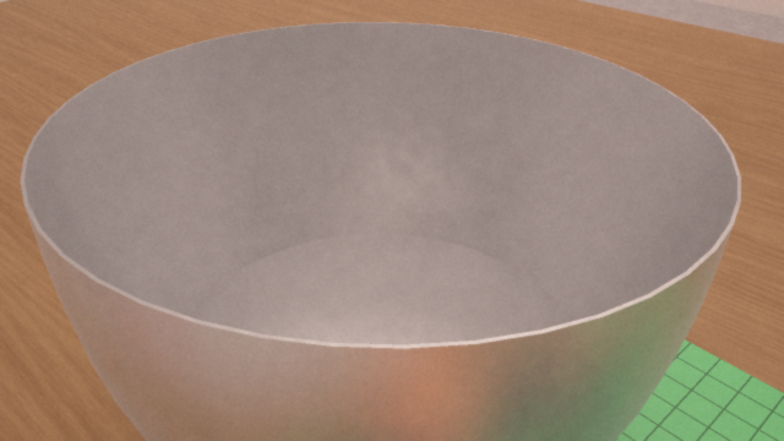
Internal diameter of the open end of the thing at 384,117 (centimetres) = 23.0
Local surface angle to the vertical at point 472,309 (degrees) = 90
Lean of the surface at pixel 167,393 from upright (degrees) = 3
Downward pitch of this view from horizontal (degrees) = 33
